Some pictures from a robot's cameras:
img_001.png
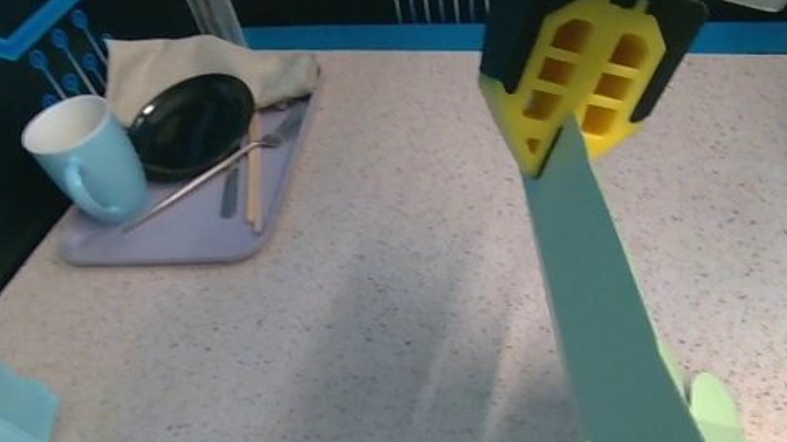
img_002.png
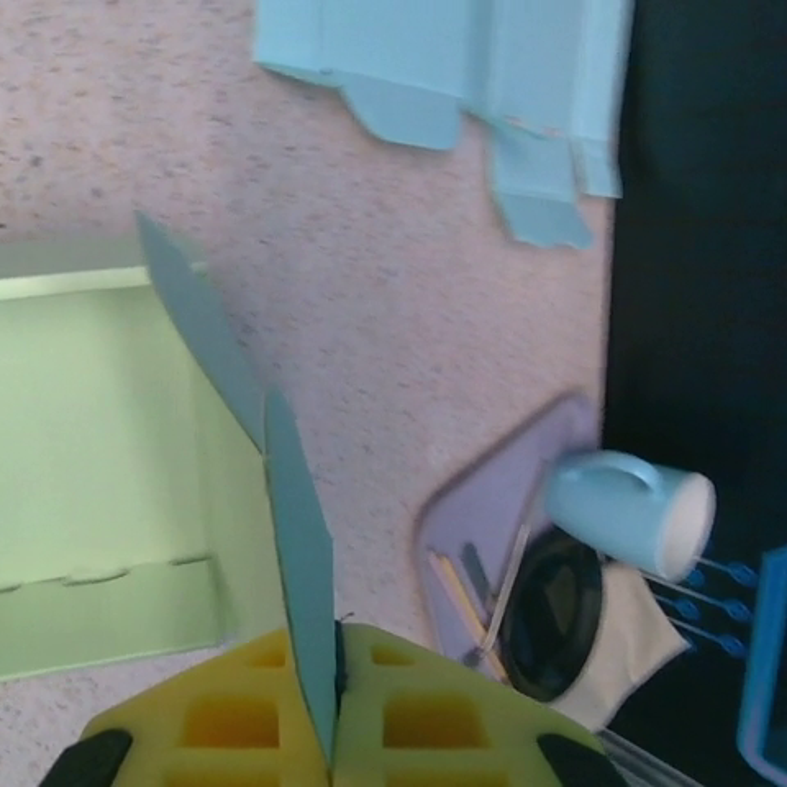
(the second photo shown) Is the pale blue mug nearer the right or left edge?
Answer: right
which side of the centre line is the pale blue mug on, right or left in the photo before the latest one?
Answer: left
